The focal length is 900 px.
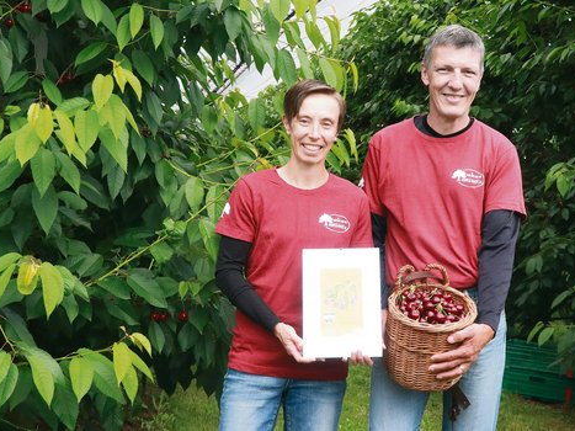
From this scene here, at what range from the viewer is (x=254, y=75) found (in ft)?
44.0

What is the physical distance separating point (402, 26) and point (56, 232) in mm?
6959

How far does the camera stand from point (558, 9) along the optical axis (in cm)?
501

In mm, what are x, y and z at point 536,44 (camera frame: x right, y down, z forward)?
(1492, -1023, 5368)

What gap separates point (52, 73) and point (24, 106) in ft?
0.64

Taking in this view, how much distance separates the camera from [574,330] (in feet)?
15.7

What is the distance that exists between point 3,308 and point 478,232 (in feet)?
4.33

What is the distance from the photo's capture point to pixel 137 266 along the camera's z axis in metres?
2.79

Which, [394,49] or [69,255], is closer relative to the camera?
[69,255]

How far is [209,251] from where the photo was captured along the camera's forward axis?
2563 millimetres

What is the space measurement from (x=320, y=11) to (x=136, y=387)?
10150mm

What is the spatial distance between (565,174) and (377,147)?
2423 mm

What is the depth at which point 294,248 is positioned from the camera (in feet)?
8.13

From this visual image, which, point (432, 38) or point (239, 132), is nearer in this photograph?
point (432, 38)

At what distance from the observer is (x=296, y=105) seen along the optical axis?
253 cm

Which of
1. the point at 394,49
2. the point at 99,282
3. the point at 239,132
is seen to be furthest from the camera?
the point at 394,49

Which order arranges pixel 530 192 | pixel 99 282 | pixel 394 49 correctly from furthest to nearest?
pixel 394 49 > pixel 530 192 > pixel 99 282

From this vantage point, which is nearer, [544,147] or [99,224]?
[99,224]

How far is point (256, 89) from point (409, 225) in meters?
12.4

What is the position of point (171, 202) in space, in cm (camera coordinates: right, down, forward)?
(-34, -4, 267)

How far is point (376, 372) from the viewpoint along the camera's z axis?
8.59ft

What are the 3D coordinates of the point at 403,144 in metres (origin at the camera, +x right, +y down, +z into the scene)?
(0.33, -0.20, 2.59)

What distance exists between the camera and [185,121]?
3181mm
